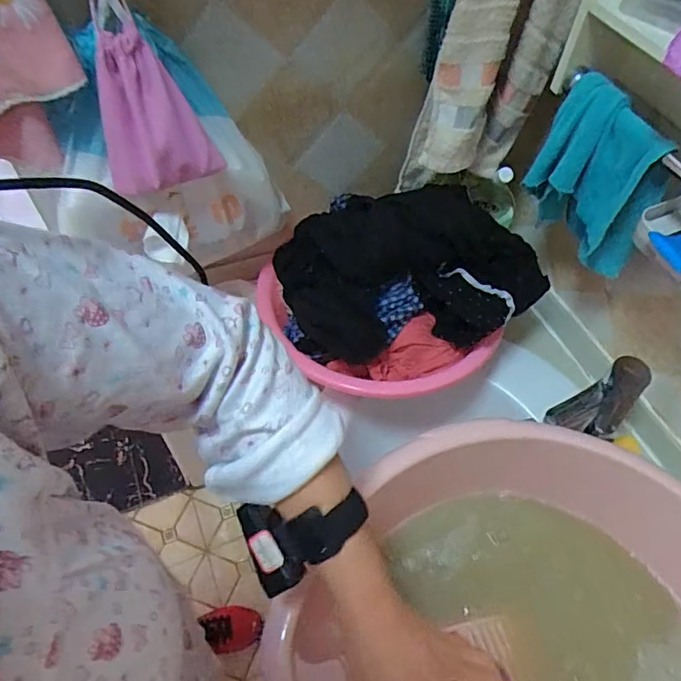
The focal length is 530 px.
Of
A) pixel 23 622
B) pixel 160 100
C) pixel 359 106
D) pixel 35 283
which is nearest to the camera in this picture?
pixel 23 622

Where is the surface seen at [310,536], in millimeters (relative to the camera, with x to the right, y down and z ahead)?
(-20, 133, 363)

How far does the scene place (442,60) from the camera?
54.6 centimetres

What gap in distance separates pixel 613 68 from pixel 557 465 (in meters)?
0.422

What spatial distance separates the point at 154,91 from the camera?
1.537 feet

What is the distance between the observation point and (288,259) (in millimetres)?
680

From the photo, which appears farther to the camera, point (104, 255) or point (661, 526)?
point (661, 526)

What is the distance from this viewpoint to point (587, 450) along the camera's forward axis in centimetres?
51.7

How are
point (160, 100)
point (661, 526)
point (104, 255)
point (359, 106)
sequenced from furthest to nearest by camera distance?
1. point (359, 106)
2. point (661, 526)
3. point (160, 100)
4. point (104, 255)

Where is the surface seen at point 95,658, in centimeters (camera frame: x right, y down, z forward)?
(-11.1, 14.4, 24.6)

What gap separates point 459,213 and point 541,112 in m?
0.152

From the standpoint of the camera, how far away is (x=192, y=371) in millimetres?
324

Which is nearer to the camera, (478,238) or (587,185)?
(587,185)

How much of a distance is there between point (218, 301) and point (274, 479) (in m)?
0.122

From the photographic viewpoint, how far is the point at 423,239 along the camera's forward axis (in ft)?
2.155

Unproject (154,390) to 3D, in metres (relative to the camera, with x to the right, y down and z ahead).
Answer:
(-0.105, 0.028, 0.306)

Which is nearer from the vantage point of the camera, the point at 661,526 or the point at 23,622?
the point at 23,622

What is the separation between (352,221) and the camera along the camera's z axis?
2.111ft

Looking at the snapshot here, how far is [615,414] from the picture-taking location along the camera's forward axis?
0.591 metres

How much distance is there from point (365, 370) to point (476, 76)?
356 mm

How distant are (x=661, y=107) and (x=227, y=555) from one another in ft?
4.110

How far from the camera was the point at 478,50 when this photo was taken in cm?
52.7

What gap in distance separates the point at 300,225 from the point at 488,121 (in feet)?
0.850
